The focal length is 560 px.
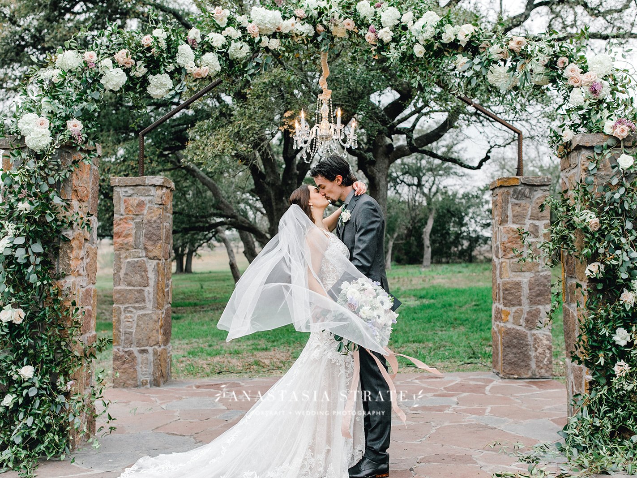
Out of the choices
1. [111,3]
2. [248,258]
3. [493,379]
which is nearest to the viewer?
[493,379]

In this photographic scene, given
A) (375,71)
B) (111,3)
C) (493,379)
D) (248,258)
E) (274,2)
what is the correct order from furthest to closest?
(248,258)
(111,3)
(375,71)
(493,379)
(274,2)

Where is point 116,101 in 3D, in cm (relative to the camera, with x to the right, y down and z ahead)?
(-410, -277, 1128)

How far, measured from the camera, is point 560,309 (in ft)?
35.1

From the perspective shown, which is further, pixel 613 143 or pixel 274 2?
pixel 274 2

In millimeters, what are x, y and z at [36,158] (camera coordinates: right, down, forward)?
(-1948, -553, 3841)

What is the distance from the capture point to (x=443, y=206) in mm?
22451

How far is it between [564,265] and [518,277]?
2.04 m

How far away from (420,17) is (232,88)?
1811 mm

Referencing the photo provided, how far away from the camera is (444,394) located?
18.3 ft

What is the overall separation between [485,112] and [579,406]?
2.79 metres

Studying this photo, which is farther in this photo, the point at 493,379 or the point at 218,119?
the point at 218,119

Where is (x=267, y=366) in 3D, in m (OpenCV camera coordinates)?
(-0.69, 1.75, 7.64)

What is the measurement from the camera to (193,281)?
23252mm

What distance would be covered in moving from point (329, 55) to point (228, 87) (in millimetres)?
3856

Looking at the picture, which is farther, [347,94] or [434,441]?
[347,94]

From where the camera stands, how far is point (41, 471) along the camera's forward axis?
3591mm

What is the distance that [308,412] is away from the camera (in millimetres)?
3387

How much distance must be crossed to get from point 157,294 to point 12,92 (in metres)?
8.30

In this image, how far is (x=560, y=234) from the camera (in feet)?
12.6

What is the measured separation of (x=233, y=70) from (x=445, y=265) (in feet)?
58.1

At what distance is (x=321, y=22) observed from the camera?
4332 millimetres

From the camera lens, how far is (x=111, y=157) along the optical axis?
1121cm
